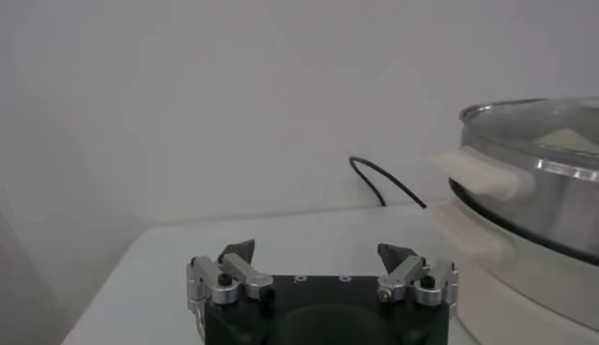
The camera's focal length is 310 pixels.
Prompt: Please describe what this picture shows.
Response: The picture shows a black and silver gripper in front of a white surface, with a lidded metal and cream-coloured cooking appliance on the right and a black cable near a pale wall.

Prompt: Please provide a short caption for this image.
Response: Gripper facing a lidded cooker on a white surface

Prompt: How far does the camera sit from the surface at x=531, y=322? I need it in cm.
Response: 26.1

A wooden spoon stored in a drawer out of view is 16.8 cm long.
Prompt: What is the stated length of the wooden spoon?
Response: The wooden spoon is stated to be 16.8 cm long.

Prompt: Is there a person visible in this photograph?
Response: No, there is not.

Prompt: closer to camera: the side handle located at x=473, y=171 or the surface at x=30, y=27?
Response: side handle located at x=473, y=171

